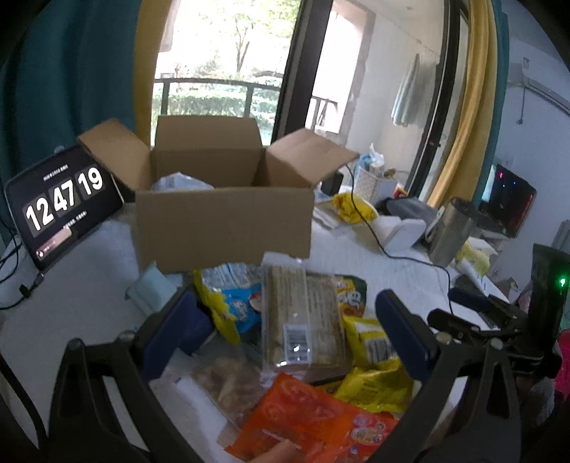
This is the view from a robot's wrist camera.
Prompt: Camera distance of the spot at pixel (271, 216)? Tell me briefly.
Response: Roughly 31.0 cm from the viewpoint.

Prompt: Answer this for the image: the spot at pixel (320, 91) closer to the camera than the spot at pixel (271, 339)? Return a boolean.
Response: false

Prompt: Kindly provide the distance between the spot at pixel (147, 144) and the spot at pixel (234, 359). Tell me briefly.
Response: Approximately 47.6 cm.

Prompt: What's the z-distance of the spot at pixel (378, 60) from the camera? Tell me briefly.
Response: 152.7 cm, roughly.

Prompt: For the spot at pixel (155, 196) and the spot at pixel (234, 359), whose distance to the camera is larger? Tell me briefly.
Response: The spot at pixel (155, 196), by depth.

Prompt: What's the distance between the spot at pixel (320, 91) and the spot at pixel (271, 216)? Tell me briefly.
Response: Just about 231.0 cm.

